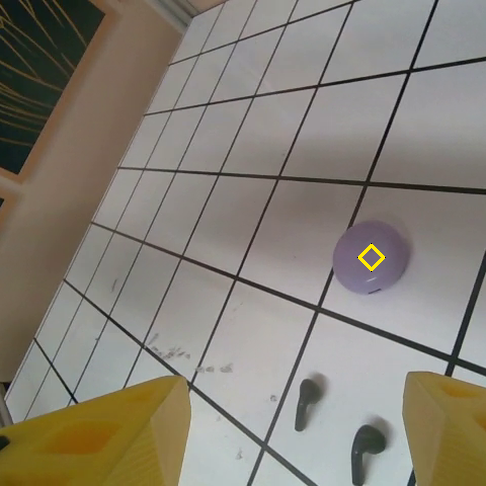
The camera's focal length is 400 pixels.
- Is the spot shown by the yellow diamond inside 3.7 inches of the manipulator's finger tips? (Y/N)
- N
